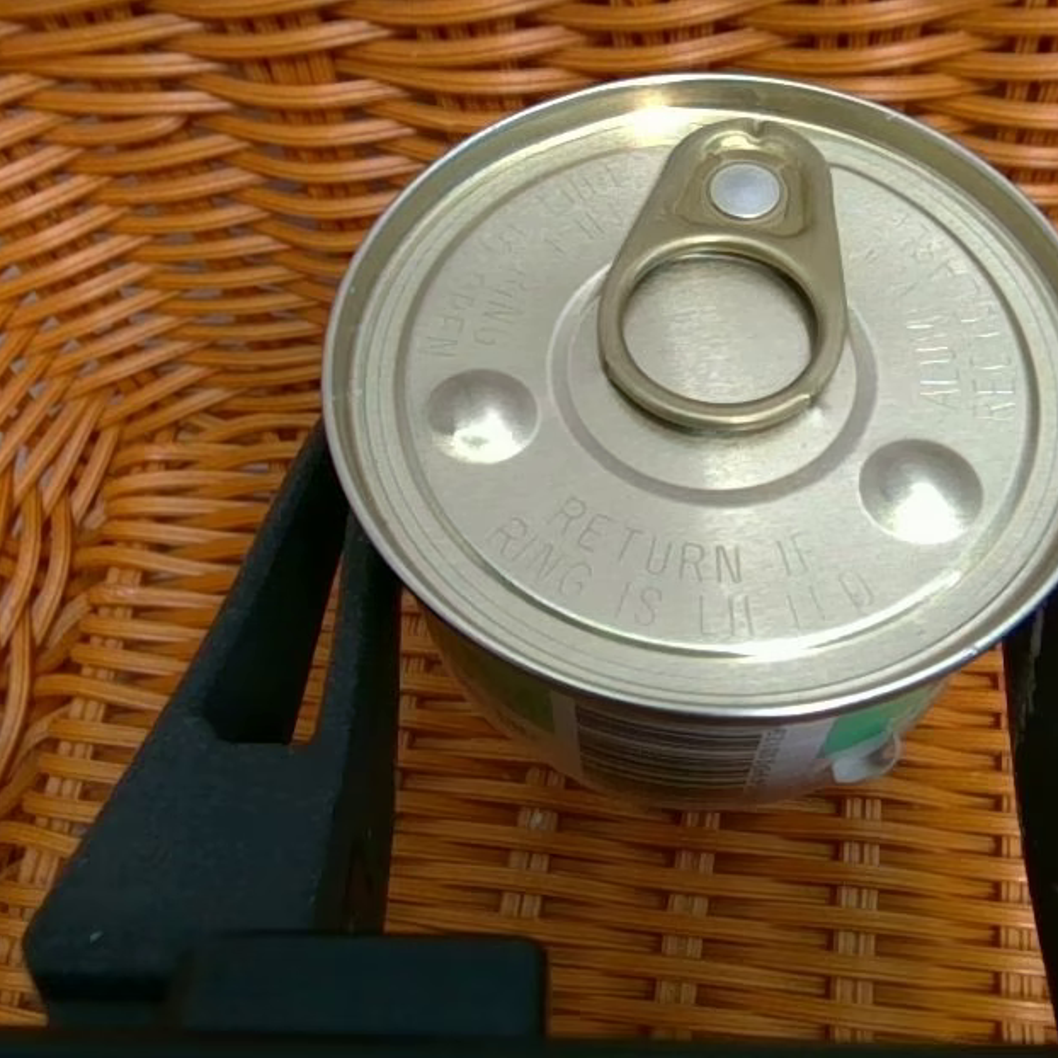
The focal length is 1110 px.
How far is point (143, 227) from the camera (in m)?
0.169
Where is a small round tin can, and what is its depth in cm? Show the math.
Location: (720, 358)
Endpoints: (435, 165), (974, 654)
Size in pixels = √((974 - 435)² + (654 - 165)²) = 728 px
Real size ≈ 6.6 cm
Depth = focal length · real size / size in pixels = 1110 · 6.6 / 728 = 10.1 cm
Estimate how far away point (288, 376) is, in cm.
19.2
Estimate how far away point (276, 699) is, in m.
0.097
